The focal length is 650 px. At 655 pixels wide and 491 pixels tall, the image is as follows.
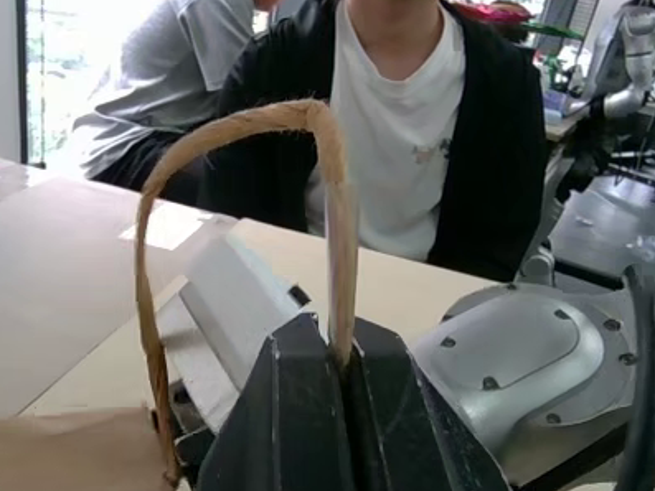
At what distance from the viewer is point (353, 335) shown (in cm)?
8.1

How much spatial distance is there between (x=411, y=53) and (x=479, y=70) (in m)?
0.101

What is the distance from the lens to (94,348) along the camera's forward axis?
43.3cm

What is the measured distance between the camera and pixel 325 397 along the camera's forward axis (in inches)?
2.73

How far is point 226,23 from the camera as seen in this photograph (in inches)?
57.91

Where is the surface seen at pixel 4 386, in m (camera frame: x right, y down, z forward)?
(-0.198, 0.086, 0.377)

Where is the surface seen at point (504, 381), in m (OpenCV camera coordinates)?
(0.054, 0.042, 0.204)

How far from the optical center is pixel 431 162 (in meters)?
0.981

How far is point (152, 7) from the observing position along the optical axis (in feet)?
4.840

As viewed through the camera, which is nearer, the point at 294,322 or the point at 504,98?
the point at 294,322

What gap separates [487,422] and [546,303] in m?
0.051

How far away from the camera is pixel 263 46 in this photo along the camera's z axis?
0.949 metres

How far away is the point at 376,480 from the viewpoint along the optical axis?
0.062 metres

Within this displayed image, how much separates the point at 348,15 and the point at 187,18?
626 millimetres

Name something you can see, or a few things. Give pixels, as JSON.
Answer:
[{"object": "thin beige cord handle", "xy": [251, 121]}]

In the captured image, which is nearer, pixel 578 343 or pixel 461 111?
pixel 578 343

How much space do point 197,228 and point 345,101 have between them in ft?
1.207

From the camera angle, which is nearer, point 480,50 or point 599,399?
point 599,399
